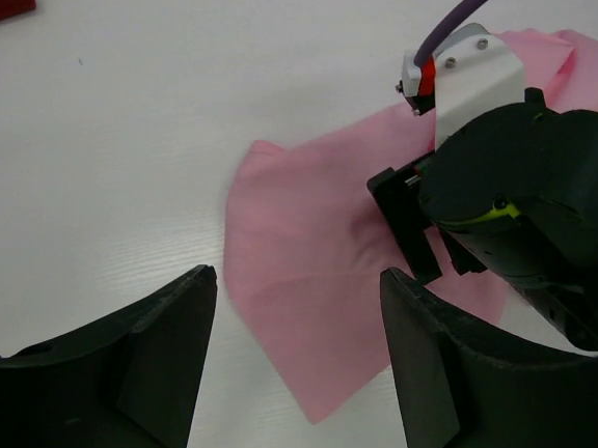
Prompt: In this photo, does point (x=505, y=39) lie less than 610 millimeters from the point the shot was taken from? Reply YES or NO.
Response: YES.

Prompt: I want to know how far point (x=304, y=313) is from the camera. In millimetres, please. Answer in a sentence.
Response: I'd say 357 millimeters.

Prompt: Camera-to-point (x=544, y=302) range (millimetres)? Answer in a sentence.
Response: I'd estimate 178 millimeters.

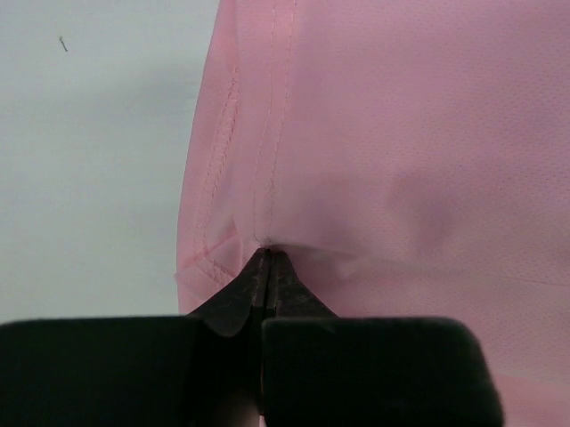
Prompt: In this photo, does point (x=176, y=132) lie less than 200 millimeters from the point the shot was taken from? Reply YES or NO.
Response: YES.

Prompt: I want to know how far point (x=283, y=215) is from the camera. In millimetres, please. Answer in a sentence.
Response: I'd say 130 millimeters.

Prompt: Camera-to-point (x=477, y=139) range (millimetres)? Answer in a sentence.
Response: I'd estimate 108 millimeters.

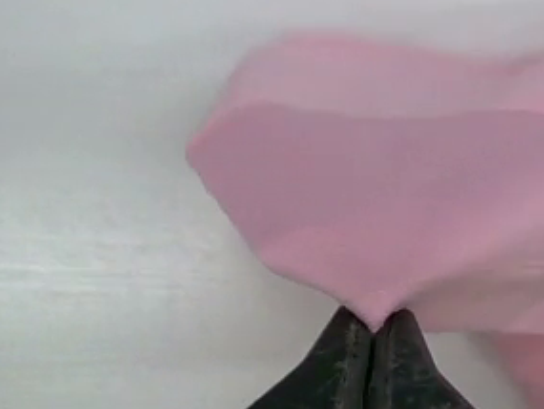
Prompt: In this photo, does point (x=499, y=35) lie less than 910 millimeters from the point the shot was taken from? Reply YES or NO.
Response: YES.

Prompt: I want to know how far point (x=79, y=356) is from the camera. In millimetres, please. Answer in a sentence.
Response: I'd say 357 millimeters.

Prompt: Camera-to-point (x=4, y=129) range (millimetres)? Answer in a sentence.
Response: I'd estimate 370 millimeters.

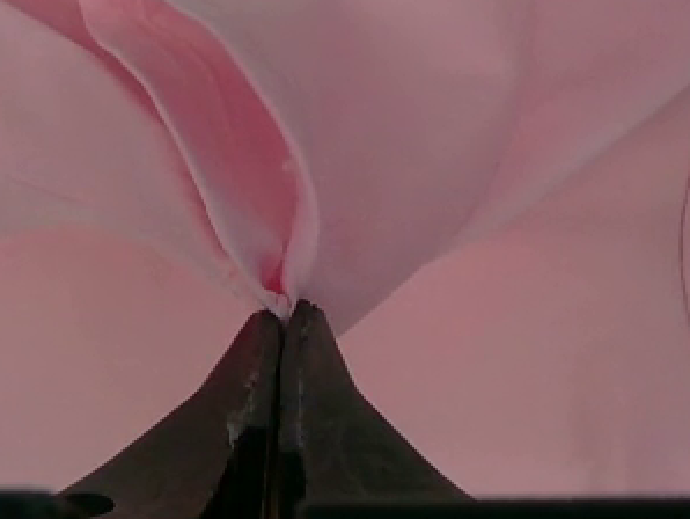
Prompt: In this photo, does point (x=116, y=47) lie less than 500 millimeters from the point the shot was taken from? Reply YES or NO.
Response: YES.

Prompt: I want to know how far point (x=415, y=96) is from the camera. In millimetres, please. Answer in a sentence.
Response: I'd say 254 millimeters.

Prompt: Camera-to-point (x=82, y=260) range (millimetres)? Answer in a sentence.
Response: I'd estimate 294 millimeters.

